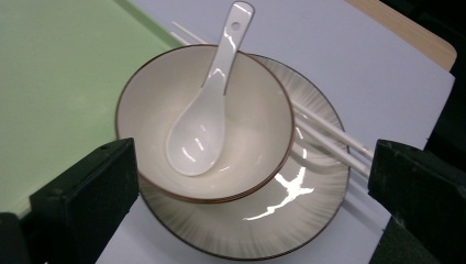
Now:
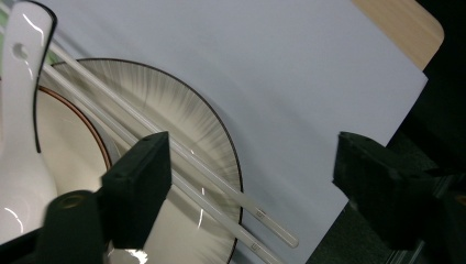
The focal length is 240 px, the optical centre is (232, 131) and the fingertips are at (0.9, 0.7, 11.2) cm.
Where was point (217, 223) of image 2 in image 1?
[326, 159]
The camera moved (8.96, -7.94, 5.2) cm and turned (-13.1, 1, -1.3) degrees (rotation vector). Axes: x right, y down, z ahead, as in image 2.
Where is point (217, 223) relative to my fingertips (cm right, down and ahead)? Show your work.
Match in image 1: (326, 159)
Lens distortion: small
With the camera's turn undone = (326, 159) rotated by (13.1, -1, 1.3) degrees = (321, 106)
Shift in y = 106 − 223 = -117 px
Pixels from centre = 106 − 131 = -25 px
Depth = (focal length × move down − pixels from centre × move ahead) ÷ shift = (240 × (-7.94) − (-25) × 5.2) ÷ (-117) = (-1905.6 − (-130)) ÷ (-117) = -1775.6 ÷ (-117) = 15.2 cm
Right of the camera = (x − centre x) × depth ÷ focal length = (217 − 232) × 15.2 ÷ 240 = -0.9 cm
Down from the camera = (y − centre y) × depth ÷ focal length = (223 − 131) × 15.2 ÷ 240 = 5.8 cm
Offset = (right, down, depth) − fingertips = (-0.9, 5.8, 15.2) − (0.9, 0.7, 11.2) = (-1.8, 5.1, 4.0) cm
If I closed now, would that point be between the fingertips? no
